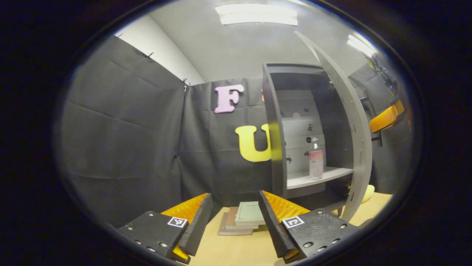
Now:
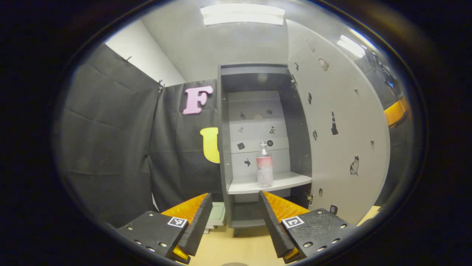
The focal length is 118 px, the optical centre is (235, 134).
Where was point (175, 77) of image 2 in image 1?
[195, 77]
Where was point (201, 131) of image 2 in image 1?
[236, 130]
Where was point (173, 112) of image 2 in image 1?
[204, 110]
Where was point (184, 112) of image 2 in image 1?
[216, 110]
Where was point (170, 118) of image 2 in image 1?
[201, 117]
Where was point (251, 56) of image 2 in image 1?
[271, 56]
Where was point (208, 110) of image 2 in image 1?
[241, 109]
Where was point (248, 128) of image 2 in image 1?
[289, 126]
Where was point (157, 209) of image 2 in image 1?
hidden
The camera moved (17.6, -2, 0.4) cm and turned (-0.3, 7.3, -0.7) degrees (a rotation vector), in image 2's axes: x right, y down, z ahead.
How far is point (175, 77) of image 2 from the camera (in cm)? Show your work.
Match in image 1: (195, 77)
Lens distortion: too large to triangulate
Estimated depth ≈ 195.1 cm
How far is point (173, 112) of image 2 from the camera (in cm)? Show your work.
Match in image 1: (204, 110)
Lens distortion: too large to triangulate
Estimated depth ≈ 101.2 cm
